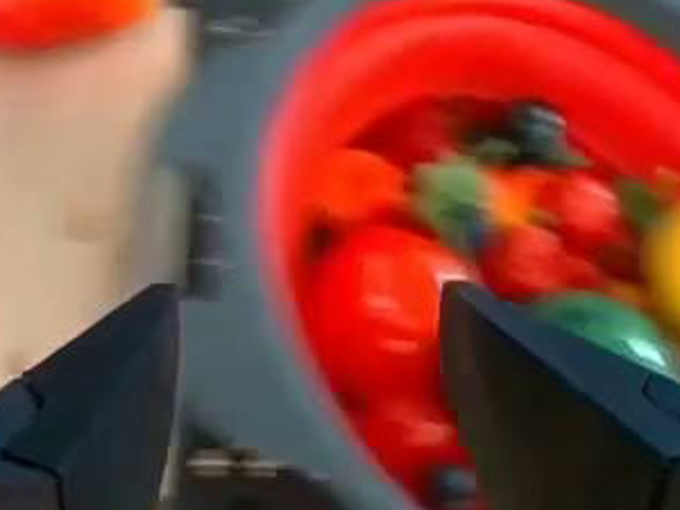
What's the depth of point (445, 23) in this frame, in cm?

24.1 centimeters.

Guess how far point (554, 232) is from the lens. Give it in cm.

23.9 centimeters.

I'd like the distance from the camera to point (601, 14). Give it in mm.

251 millimeters.

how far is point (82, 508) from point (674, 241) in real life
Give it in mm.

215 millimeters.

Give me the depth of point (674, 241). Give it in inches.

9.4 inches.

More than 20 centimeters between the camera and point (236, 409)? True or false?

False.

